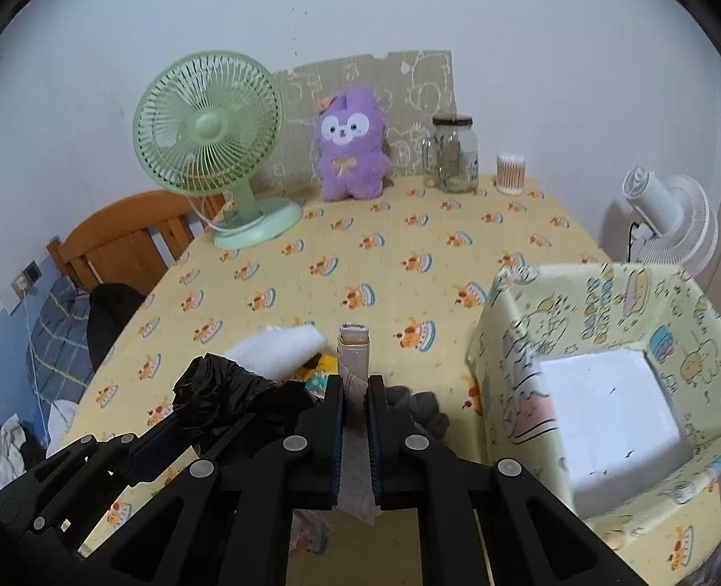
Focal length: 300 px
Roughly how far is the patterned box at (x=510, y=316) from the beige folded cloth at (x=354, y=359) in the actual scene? Looks like 82mm.
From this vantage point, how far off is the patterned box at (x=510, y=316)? Depth: 136mm.
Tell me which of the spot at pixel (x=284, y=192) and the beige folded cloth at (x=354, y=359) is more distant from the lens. The spot at pixel (x=284, y=192) sits farther back.
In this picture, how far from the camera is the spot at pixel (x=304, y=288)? 351mm, roughly.
